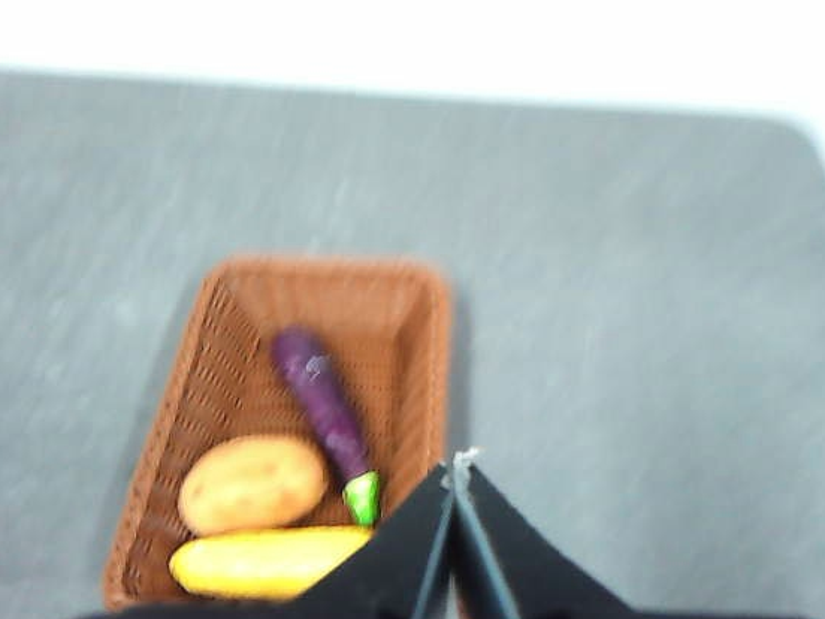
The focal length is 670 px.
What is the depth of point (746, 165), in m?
0.748
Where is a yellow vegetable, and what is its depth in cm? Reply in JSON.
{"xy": [265, 559], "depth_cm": 41.2}
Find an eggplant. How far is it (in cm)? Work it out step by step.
Position in the image: (325, 411)
Edges: (286, 328), (379, 512)
Span in the image = √((379 − 286)² + (512 − 328)²) = 206 px
True span ≈ 15.7 cm
Depth = focal length × true span ÷ span in the image = 670 × 15.7 ÷ 206 = 51.1 cm
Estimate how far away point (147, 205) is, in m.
0.666
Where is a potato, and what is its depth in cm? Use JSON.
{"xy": [253, 482], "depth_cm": 42.2}
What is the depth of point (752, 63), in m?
0.741
